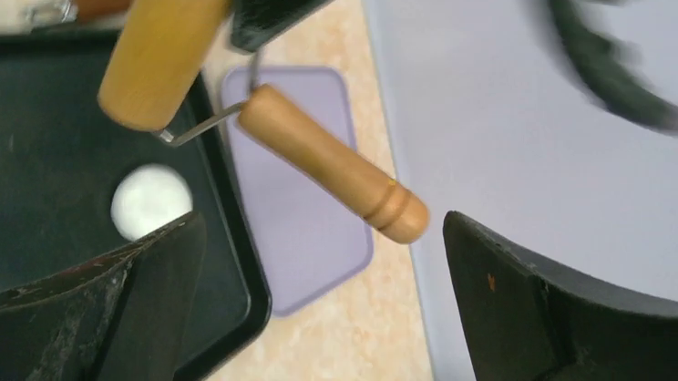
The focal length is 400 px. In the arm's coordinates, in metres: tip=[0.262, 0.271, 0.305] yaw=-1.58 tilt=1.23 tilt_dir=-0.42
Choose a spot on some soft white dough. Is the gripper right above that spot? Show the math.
Soft white dough: at (151, 199)
Going straight down, the gripper lands at: (77, 226)
Gap right in the picture ~ 0.046 m
Gap up in the picture ~ 0.025 m
Picture right, in the arm's axes = (cos(yaw), sin(yaw)) = (cos(-1.58), sin(-1.58)) = (-0.009, -1.000)
Picture up, in the arm's axes = (-sin(yaw), cos(yaw)) = (1.000, -0.009)
Move = gap right * picture right + gap up * picture up = 0.046 * (-0.009, -1.000) + 0.025 * (1.000, -0.009) = (0.025, -0.046) m
Goal = tip + move = (0.262, 0.271) + (0.025, -0.046) = (0.287, 0.225) m
Length of the move = sqrt(0.025**2 + (-0.046)**2) = 0.052 m
Lined up (within 0.02 m)? 0.052 >= 0.02, so no
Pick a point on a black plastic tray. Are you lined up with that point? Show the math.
Black plastic tray: at (44, 157)
Going straight down, the gripper lands at: (77, 226)
Gap right in the picture ~ -0.031 m
Gap up in the picture ~ 0.056 m
Picture right, in the arm's axes = (cos(yaw), sin(yaw)) = (cos(-1.58), sin(-1.58)) = (-0.009, -1.000)
Picture up, in the arm's axes = (-sin(yaw), cos(yaw)) = (1.000, -0.009)
Move = gap right * picture right + gap up * picture up = -0.031 * (-0.009, -1.000) + 0.056 * (1.000, -0.009) = (0.056, 0.030) m
Goal = tip + move = (0.262, 0.271) + (0.056, 0.030) = (0.318, 0.301) m
Length of the move = sqrt(0.056**2 + 0.030**2) = 0.064 m
Lined up (within 0.02 m)? 0.064 >= 0.02, so no
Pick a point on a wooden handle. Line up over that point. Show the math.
Wooden handle: at (272, 118)
Going straight down, the gripper lands at: (77, 226)
Gap right in the picture ~ 0.011 m
Gap up in the picture ~ 0.051 m
Picture right, in the arm's axes = (cos(yaw), sin(yaw)) = (cos(-1.58), sin(-1.58)) = (-0.009, -1.000)
Picture up, in the arm's axes = (-sin(yaw), cos(yaw)) = (1.000, -0.009)
Move = gap right * picture right + gap up * picture up = 0.011 * (-0.009, -1.000) + 0.051 * (1.000, -0.009) = (0.051, -0.011) m
Goal = tip + move = (0.262, 0.271) + (0.051, -0.011) = (0.313, 0.260) m
Length of the move = sqrt(0.051**2 + (-0.011)**2) = 0.052 m
Already lined up (within 0.02 m)? 0.052 >= 0.02, so no
